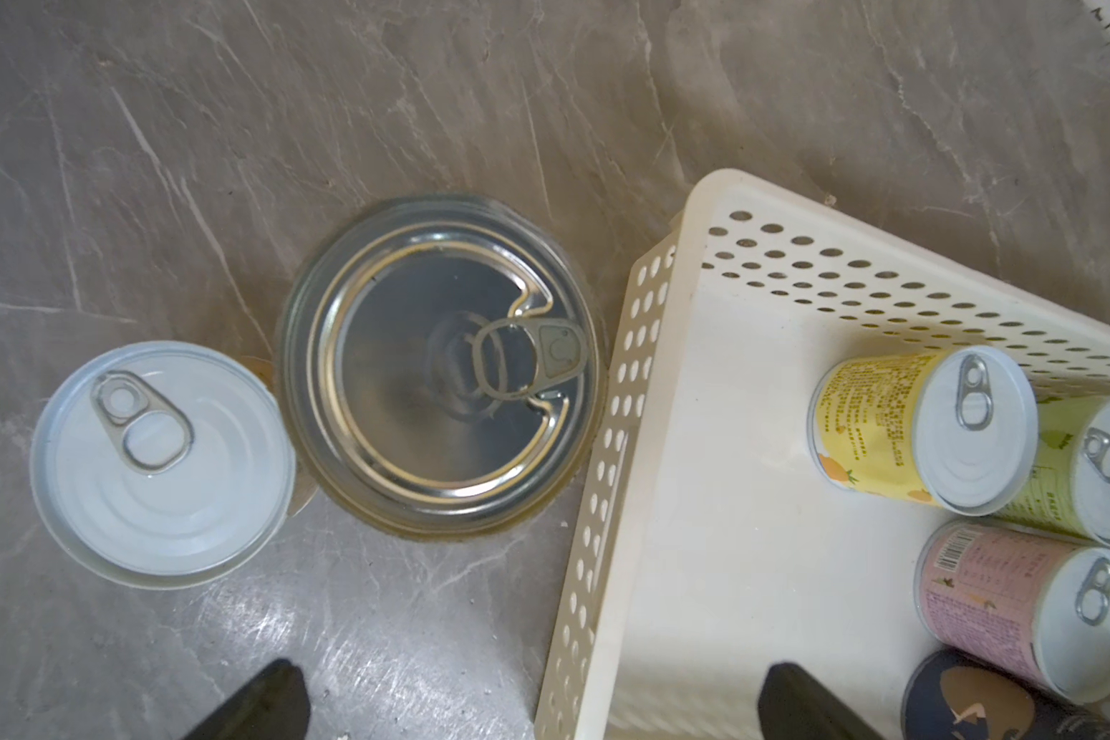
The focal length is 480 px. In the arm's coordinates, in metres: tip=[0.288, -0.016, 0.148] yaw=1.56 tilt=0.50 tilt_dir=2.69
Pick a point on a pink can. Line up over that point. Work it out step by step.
Pink can: pixel (1035, 601)
Going straight down, the gripper lands at: (459, 518)
Offset right in the picture ≈ 0.286 m
Offset up in the picture ≈ -0.042 m
Picture right, in the arm's axes = (cos(yaw), sin(yaw)) = (cos(1.56), sin(1.56)) = (0.011, 1.000)
Picture up, in the arm's axes = (-sin(yaw), cos(yaw)) = (-1.000, 0.011)
Move = offset right × picture right + offset up × picture up = 0.286 × (0.011, 1.000) + (-0.042) × (-1.000, 0.011) = (0.045, 0.286) m
Target = tip + move = (0.288, -0.016) + (0.045, 0.286) = (0.333, 0.270) m
Length of the move = √(0.045² + 0.286²) = 0.290 m
Lined up before moving (within 0.02 m)? 0.290 ≥ 0.02, so no
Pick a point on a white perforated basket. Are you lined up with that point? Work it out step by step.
White perforated basket: pixel (734, 568)
Going straight down, the gripper lands at: (459, 518)
Offset right in the picture ≈ 0.153 m
Offset up in the picture ≈ -0.034 m
Picture right, in the arm's axes = (cos(yaw), sin(yaw)) = (cos(1.56), sin(1.56)) = (0.011, 1.000)
Picture up, in the arm's axes = (-sin(yaw), cos(yaw)) = (-1.000, 0.011)
Move = offset right × picture right + offset up × picture up = 0.153 × (0.011, 1.000) + (-0.034) × (-1.000, 0.011) = (0.036, 0.153) m
Target = tip + move = (0.288, -0.016) + (0.036, 0.153) = (0.324, 0.137) m
Length of the move = √(0.036² + 0.153²) = 0.157 m
Lined up (within 0.02 m)? 0.157 ≥ 0.02, so no
